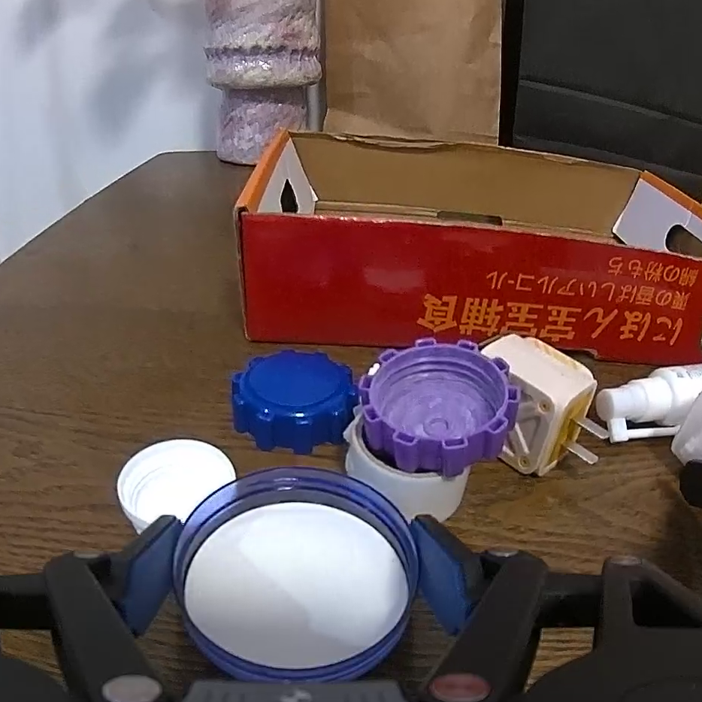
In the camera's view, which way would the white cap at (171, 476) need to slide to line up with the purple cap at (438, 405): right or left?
right
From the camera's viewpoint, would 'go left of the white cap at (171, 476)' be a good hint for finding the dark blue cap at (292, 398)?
no
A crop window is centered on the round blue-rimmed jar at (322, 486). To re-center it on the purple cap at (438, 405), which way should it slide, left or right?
right
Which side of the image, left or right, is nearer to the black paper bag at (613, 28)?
right
